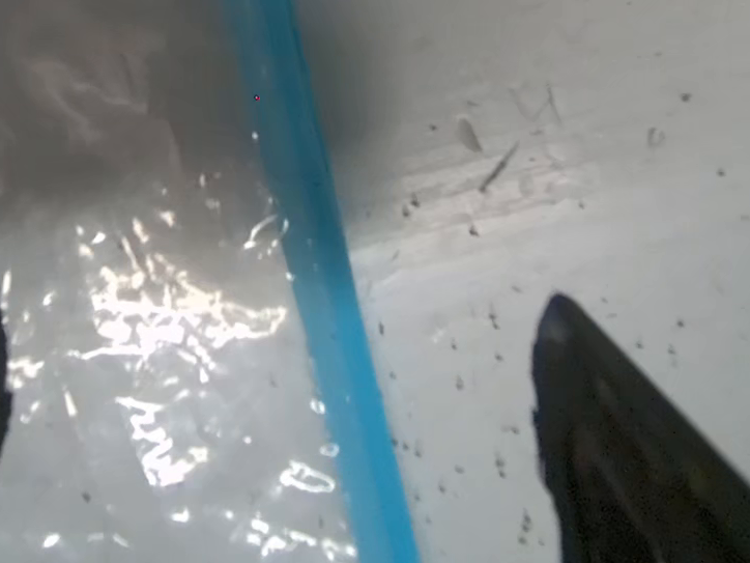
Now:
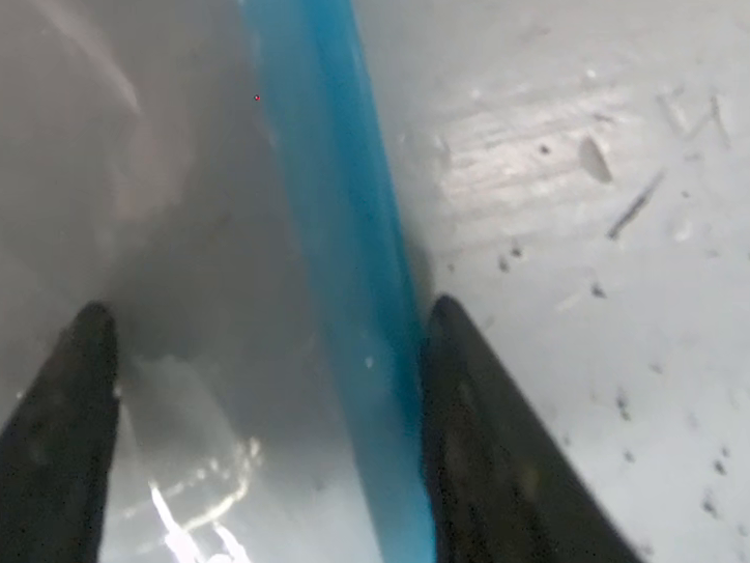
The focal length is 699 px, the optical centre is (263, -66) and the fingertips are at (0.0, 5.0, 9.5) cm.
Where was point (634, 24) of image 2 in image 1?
[492, 37]
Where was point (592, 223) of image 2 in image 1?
[468, 181]
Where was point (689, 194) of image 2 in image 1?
[535, 159]
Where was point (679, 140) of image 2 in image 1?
[526, 120]
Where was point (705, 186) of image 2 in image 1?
[546, 153]
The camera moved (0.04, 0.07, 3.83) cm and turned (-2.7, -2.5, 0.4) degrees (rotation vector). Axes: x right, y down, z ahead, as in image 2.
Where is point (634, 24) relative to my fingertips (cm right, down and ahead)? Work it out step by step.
Match in image 1: (492, 37)
Lens distortion: small
Without the rotation = (492, 37) rotated by (2.7, 2.5, -0.4) degrees = (525, 3)
Shift in x = 525 - 634 = -109 px
Pixels from centre = 525 - 263 = 262 px
Depth = (focal length * move right - pixels from centre * move ahead) / shift = (699 * 0.04 - 262 * 3.83) / (-109) = (27.96 - 1003.46) / (-109) = -975.5 / (-109) = 8.9 cm
Right of the camera = (x - centre x) * depth / focal length = (634 - 263) * 8.9 / 699 = 4.7 cm
Down from the camera = (y - centre y) * depth / focal length = (24 - (-66)) * 8.9 / 699 = 1.1 cm
From the fingertips = (right, down, depth) - fingertips = (4.7, 1.1, 8.9) - (0.0, 5.0, 9.5) = (4.7, -3.9, -0.6) cm
Between the fingers? no
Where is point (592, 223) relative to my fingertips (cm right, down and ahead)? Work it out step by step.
Match in image 1: (468, 181)
Lens distortion: small
Without the rotation = (468, 181) rotated by (2.7, 2.5, -0.4) degrees = (500, 146)
Shift in x = 500 - 592 = -92 px
Pixels from centre = 500 - 263 = 237 px
Depth = (focal length * move right - pixels from centre * move ahead) / shift = (699 * 0.04 - 237 * 3.83) / (-92) = (27.96 - 907.71) / (-92) = -879.75 / (-92) = 9.6 cm
Right of the camera: about 4.5 cm
Down from the camera: about 3.7 cm
From the fingertips = (right, down, depth) - fingertips = (4.5, 3.7, 9.6) - (0.0, 5.0, 9.5) = (4.5, -1.3, 0.1) cm
Between the fingers? maybe
